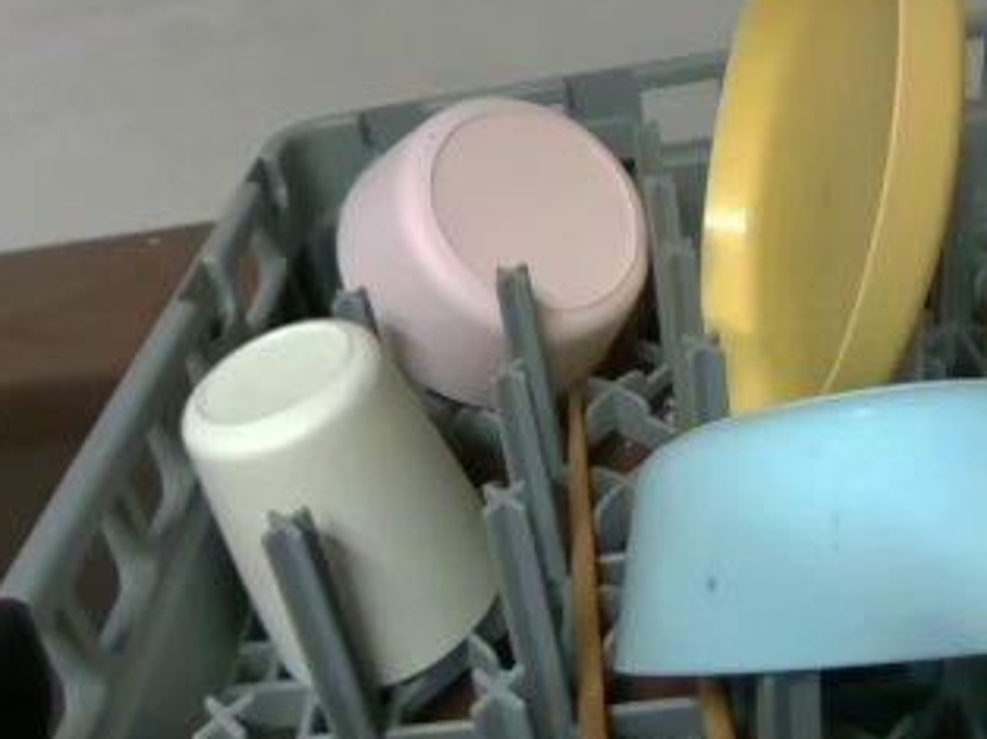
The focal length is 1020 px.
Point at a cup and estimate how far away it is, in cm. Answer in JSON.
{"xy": [309, 435], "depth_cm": 25.1}
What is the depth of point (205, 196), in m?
0.63
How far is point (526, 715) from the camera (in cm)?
18.7
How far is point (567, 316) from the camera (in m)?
0.35
